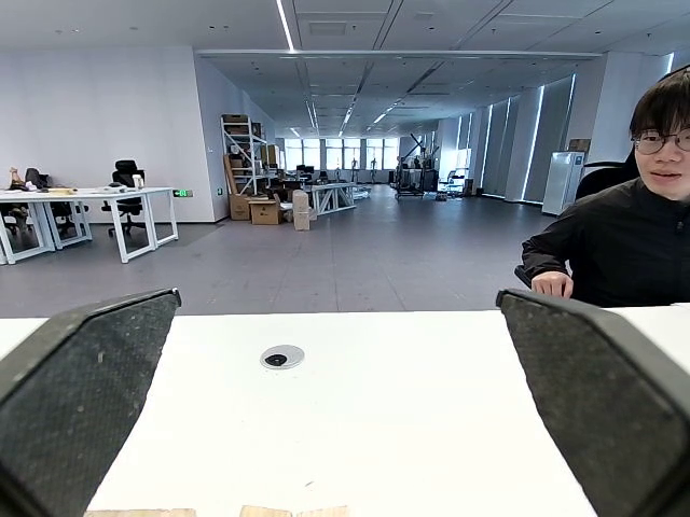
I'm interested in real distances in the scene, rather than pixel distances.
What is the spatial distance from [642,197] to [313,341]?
85.0 cm

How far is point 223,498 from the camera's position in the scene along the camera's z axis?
256 millimetres

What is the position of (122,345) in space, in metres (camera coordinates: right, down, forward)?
(-0.051, 0.015, 0.078)

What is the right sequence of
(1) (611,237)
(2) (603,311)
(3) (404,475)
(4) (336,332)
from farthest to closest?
(1) (611,237) > (4) (336,332) > (3) (404,475) > (2) (603,311)

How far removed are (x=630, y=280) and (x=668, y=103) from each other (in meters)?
0.402

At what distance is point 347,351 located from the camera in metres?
0.447

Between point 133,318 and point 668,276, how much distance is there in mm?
1072

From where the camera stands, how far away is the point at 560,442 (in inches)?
2.93

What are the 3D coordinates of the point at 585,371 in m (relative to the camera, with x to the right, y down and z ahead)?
(0.047, 0.018, 0.063)

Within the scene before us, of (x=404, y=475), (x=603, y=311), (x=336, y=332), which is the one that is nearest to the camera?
(x=603, y=311)

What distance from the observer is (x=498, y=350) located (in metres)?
0.443

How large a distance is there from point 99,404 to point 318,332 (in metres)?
0.429

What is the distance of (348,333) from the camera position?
493mm

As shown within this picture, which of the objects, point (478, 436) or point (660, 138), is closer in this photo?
point (478, 436)

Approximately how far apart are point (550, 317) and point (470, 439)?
0.282 meters

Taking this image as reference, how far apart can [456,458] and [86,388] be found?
29.8cm

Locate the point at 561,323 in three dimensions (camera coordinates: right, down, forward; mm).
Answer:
(46, 9, 68)

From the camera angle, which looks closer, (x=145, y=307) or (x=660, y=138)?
(x=145, y=307)

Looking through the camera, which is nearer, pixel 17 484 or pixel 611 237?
pixel 17 484

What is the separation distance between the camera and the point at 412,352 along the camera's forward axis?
44.1cm

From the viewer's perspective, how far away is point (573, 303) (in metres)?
0.071

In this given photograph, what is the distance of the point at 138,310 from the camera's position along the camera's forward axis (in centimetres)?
8.4

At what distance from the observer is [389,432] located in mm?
316
